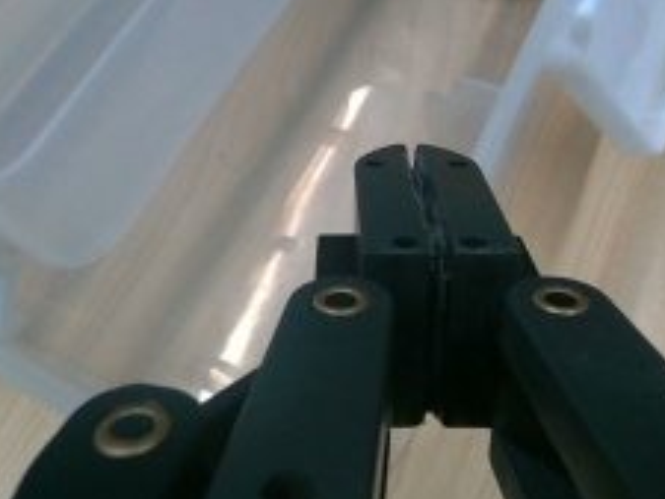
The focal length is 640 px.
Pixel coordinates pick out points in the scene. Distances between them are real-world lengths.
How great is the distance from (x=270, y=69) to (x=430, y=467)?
17.8 centimetres

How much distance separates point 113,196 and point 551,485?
232 mm

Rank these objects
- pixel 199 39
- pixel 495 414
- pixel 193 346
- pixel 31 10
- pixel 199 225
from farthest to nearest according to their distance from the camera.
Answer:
pixel 31 10
pixel 199 39
pixel 199 225
pixel 193 346
pixel 495 414

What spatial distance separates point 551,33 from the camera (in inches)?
6.11

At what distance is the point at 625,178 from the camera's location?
0.234m

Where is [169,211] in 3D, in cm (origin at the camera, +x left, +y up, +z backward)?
(6.5, 1.6, -26.1)

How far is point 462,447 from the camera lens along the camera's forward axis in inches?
8.10

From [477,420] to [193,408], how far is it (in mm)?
45

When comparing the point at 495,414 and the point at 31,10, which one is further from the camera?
the point at 31,10

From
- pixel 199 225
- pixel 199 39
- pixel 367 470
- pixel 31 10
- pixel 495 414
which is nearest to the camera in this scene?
pixel 367 470

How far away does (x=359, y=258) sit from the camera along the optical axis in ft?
0.296

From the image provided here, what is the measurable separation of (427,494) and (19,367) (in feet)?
0.505

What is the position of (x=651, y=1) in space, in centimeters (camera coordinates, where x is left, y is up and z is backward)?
(-9.7, 7.6, -18.6)

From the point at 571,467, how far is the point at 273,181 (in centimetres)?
20.9

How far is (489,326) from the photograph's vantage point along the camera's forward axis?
3.40 inches

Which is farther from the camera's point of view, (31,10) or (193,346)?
(31,10)

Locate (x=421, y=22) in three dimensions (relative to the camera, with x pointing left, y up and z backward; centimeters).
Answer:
(-4.0, 10.2, -28.1)

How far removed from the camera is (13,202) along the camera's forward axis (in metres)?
0.276

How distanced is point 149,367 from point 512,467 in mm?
180

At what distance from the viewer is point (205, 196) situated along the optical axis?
0.261 meters

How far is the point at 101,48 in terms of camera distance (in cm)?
30.6

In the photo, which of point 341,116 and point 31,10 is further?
point 31,10

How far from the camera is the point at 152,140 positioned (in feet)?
0.910
